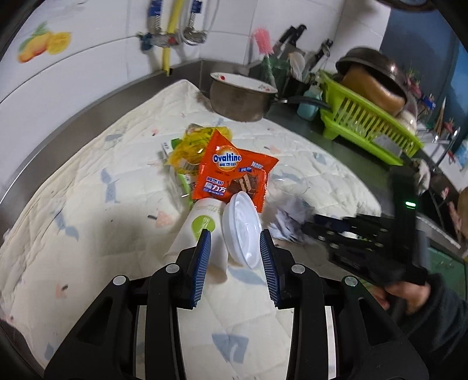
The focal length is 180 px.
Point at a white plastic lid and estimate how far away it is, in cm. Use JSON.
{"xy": [241, 221], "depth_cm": 19.2}
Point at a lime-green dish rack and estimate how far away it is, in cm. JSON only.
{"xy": [354, 119], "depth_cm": 41.8}
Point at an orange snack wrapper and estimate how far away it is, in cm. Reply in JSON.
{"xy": [228, 170], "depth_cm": 21.2}
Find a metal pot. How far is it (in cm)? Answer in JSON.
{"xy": [239, 98], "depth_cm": 39.5}
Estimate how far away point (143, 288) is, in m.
0.07
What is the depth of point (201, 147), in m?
0.22
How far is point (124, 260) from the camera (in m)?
0.19
